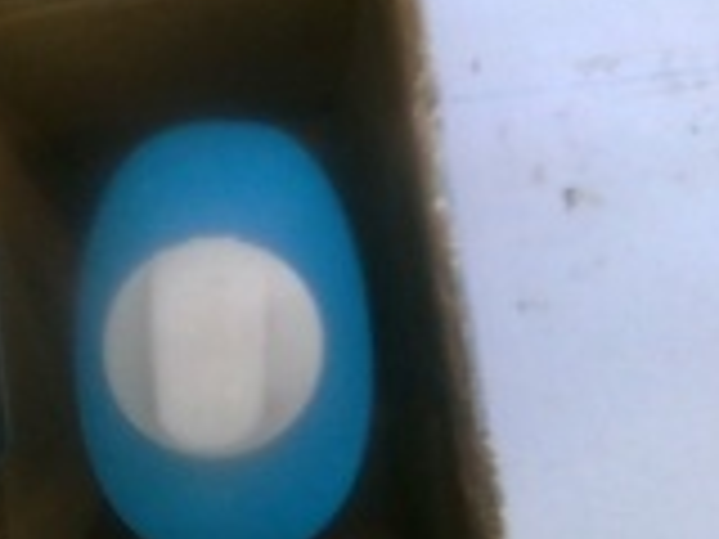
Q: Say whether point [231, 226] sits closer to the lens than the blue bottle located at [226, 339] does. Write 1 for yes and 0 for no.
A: 0
